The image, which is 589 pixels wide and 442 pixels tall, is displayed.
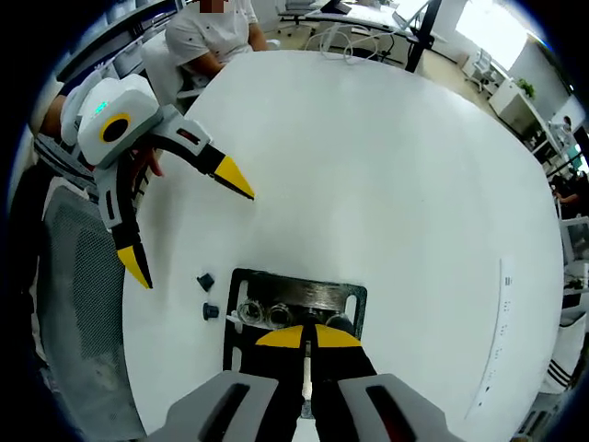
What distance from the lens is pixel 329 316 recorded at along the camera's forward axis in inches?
5.33

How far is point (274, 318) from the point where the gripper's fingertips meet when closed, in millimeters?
26

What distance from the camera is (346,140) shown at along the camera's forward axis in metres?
0.22

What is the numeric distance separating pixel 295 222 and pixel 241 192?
0.06m

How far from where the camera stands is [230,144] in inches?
8.78

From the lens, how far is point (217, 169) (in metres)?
0.16

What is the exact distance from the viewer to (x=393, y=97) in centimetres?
25.7

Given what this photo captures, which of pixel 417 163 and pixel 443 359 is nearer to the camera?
pixel 443 359

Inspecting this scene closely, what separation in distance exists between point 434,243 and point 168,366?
0.35m

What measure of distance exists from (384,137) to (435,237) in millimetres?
146

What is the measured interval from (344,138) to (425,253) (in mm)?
170

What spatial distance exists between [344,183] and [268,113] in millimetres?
153

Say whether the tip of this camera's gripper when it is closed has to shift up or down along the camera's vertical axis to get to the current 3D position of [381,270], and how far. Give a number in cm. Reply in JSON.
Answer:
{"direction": "up", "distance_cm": 2.4}

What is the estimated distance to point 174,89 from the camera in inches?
20.68

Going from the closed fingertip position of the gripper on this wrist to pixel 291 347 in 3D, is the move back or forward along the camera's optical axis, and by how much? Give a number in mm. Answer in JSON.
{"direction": "back", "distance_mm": 47}

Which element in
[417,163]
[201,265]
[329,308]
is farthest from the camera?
[417,163]

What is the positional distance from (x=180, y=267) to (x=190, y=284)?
24 mm

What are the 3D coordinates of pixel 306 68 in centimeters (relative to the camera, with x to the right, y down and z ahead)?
(0.5, -31.5, 27.6)

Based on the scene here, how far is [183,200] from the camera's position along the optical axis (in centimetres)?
20.3

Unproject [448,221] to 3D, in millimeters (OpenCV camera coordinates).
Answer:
(183, -14, 196)

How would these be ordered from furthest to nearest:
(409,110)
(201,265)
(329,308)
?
(409,110)
(201,265)
(329,308)

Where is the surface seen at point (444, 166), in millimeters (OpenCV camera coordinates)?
(205, -97, 218)

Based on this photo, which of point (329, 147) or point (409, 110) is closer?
point (329, 147)

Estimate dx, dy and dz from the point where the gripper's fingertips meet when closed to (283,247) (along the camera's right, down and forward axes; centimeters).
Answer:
(-2.3, -4.8, 6.3)

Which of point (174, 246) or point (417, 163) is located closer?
point (174, 246)

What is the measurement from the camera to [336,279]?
0.593 feet

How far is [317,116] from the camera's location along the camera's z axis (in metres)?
0.23
